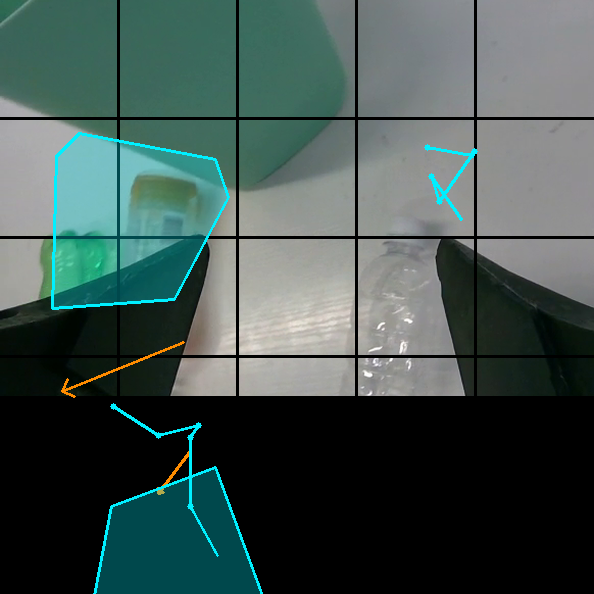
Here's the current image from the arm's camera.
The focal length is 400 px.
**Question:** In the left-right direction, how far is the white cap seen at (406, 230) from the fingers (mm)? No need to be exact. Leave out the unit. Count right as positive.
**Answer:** 60

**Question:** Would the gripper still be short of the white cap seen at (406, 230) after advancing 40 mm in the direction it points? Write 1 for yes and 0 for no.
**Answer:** 1

